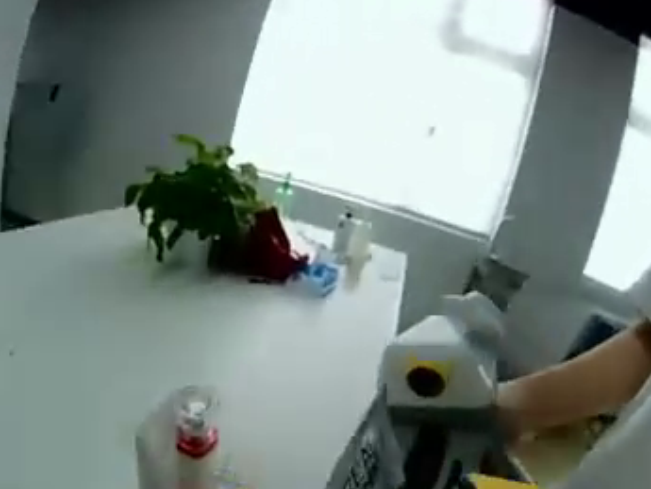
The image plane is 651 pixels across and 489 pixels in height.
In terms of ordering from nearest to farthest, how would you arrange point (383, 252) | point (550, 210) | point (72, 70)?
point (383, 252), point (550, 210), point (72, 70)

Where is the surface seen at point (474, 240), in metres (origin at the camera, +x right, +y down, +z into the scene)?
(0.922, -0.040, 2.370)

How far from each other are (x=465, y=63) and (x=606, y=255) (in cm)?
154.3

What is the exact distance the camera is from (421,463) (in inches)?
8.64

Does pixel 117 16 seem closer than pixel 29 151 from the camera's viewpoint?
Yes

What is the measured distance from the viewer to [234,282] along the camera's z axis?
107.4 cm

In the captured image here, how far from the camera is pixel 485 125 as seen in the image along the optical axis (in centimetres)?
228.2

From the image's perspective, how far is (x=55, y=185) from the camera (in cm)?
278.2

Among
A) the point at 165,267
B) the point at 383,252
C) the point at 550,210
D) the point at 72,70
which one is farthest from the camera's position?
the point at 72,70

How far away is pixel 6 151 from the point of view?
9.174ft

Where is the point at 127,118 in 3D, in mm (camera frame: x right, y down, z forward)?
(-1446, -973, 2600)

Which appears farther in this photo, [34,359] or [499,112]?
[499,112]

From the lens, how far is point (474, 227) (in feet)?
7.932

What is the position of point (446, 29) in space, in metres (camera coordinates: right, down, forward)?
(0.743, -1.395, 2.208)

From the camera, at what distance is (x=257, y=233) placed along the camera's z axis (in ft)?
3.736

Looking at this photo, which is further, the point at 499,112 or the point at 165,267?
the point at 499,112

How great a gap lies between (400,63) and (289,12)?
818 mm

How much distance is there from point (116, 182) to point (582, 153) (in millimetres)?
3214

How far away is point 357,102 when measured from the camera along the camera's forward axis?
2406 mm

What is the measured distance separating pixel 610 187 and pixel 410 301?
1557mm

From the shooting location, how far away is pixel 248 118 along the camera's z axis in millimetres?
2533

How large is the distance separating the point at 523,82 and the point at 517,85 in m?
0.051

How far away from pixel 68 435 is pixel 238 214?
696 mm
